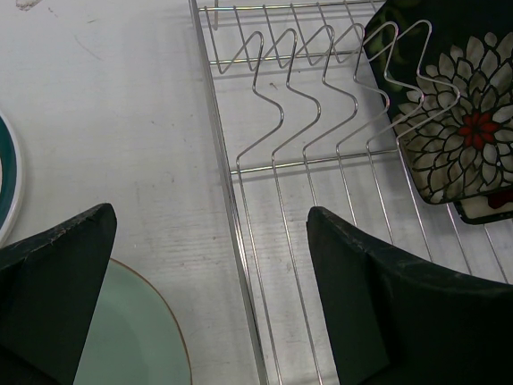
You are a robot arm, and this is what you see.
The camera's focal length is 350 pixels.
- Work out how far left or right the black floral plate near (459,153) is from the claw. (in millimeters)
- 196 mm right
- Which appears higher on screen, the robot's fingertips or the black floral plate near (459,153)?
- the black floral plate near (459,153)
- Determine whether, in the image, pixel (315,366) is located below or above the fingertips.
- below
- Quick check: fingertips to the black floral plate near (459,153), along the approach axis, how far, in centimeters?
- 11.0 cm
